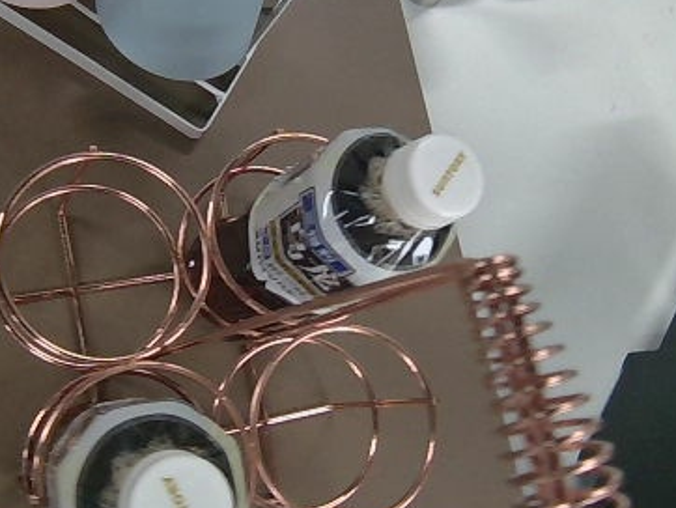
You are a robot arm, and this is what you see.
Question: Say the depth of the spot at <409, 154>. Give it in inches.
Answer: Somewhere near 11.8 inches.

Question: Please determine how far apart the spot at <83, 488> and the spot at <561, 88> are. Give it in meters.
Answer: roughly 0.577 meters

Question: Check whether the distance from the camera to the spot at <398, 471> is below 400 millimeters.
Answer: No

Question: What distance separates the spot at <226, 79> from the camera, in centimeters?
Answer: The spot at <226, 79> sits about 50.3 centimeters away.

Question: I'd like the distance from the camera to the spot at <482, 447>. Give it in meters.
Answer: Somewhere near 0.532 meters.

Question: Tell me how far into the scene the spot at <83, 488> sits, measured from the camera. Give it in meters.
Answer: It's about 0.268 meters away.

